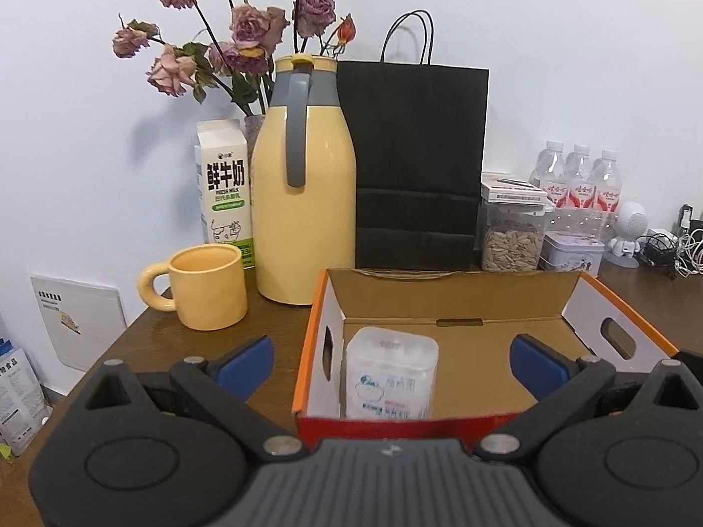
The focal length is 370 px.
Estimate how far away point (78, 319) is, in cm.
76.1
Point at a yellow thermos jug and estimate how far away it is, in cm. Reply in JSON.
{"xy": [305, 159], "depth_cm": 38.3}
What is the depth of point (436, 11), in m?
0.567
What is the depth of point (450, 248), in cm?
59.0
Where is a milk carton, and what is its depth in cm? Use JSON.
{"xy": [221, 150], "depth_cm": 48.2}
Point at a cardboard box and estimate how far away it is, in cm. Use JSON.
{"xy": [473, 313], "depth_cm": 44.2}
